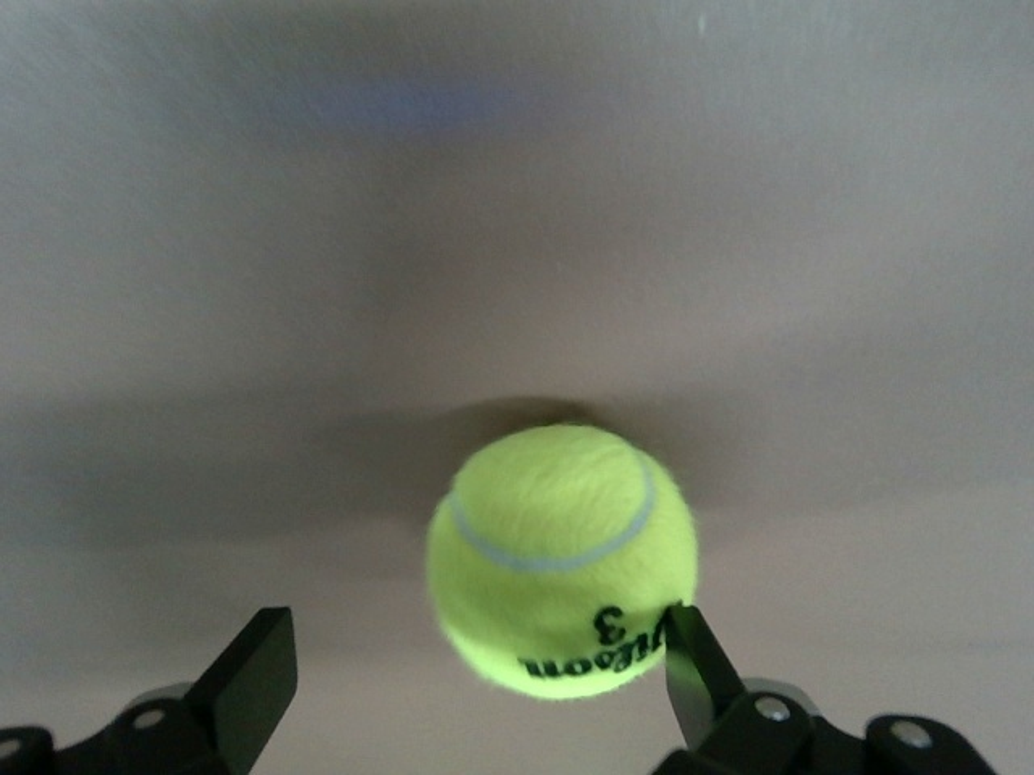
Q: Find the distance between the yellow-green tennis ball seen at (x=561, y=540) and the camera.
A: 13.4 centimetres
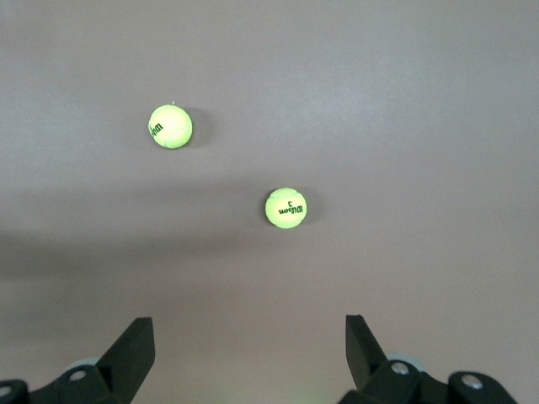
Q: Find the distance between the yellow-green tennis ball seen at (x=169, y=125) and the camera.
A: 49.8 centimetres
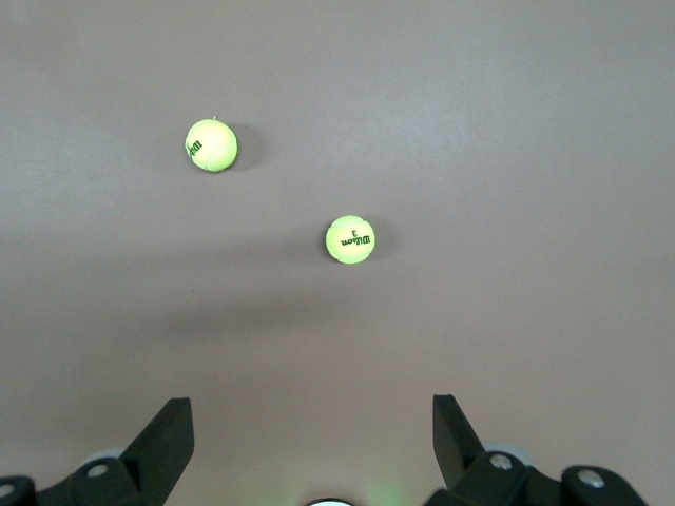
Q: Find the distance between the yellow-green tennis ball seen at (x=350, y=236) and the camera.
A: 55.1 centimetres
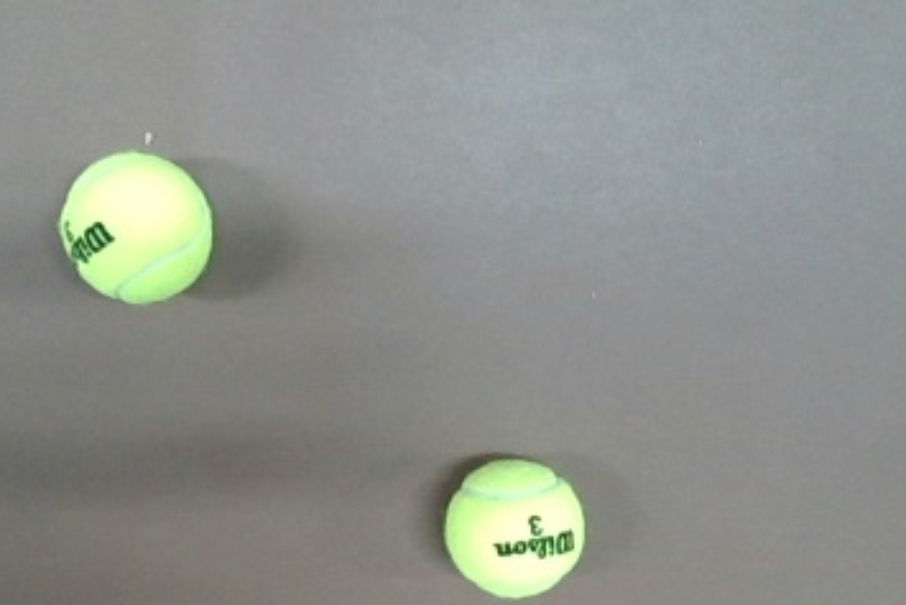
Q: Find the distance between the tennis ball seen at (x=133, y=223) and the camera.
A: 42.5 centimetres
